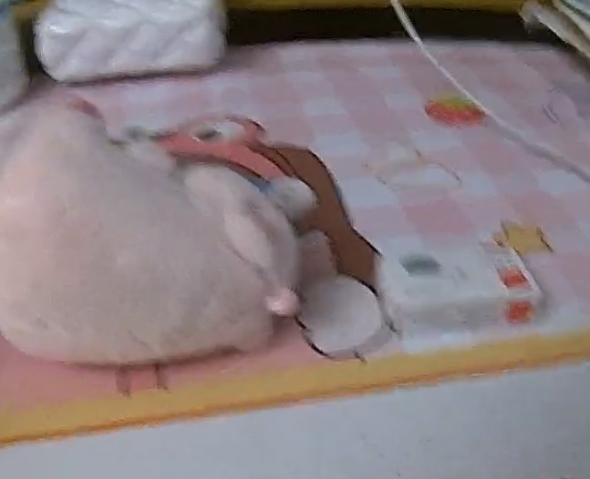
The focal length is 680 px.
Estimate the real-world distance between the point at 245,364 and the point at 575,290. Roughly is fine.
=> Approx. 14 cm
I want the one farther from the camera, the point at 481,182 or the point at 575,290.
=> The point at 481,182
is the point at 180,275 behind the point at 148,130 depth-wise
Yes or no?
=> No
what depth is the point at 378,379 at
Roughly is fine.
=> Approx. 22 cm
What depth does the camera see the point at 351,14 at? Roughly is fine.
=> Approx. 53 cm
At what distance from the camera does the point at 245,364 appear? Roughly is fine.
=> Approx. 23 cm
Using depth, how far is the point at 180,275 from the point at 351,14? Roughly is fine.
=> Approx. 39 cm
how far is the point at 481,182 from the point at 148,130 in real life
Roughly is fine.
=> Approx. 19 cm
